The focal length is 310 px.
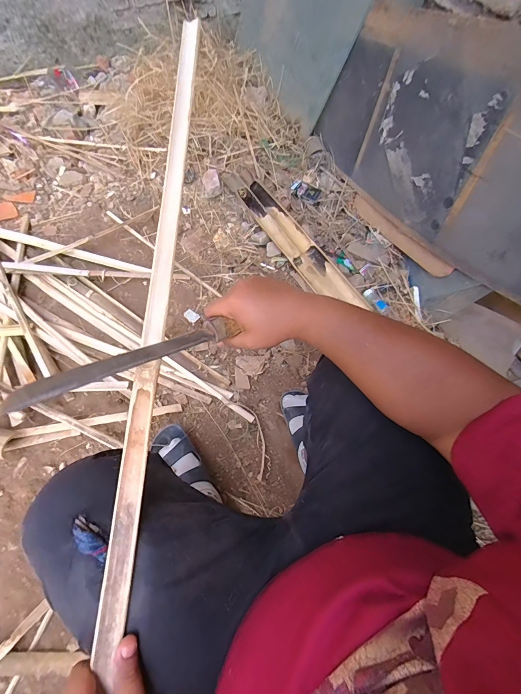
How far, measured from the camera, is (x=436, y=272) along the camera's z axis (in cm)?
91.8

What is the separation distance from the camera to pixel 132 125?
1.186 m

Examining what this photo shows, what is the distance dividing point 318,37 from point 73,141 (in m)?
1.017

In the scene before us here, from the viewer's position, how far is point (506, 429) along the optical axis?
0.284 meters

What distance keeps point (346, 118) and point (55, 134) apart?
113.5 centimetres

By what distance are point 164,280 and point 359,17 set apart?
1.269m

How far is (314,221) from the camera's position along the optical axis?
1088 millimetres

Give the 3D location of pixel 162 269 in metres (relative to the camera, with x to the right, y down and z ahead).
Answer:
(-0.120, -0.094, 0.376)

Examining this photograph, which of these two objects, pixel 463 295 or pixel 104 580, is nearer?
pixel 104 580

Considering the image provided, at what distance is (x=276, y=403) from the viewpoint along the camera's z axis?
854 millimetres

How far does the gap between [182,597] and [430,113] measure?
1102 mm

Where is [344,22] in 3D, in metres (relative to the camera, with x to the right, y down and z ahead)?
(0.291, -1.122, 1.065)

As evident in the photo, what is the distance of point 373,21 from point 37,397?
1365 millimetres

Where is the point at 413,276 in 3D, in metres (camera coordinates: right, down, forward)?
(0.487, -0.226, 0.983)

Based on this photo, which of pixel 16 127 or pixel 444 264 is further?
pixel 16 127

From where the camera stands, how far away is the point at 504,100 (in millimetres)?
631

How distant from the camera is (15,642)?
2.002ft

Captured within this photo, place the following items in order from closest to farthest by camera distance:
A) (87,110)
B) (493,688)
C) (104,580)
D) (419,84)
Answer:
(493,688) < (104,580) < (419,84) < (87,110)

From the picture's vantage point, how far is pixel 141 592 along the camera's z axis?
0.315 metres

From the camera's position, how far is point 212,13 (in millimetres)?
1466

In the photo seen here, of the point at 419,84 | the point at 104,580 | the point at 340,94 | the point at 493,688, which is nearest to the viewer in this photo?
the point at 493,688

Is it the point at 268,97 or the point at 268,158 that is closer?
the point at 268,158

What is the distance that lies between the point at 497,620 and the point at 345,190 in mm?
1218
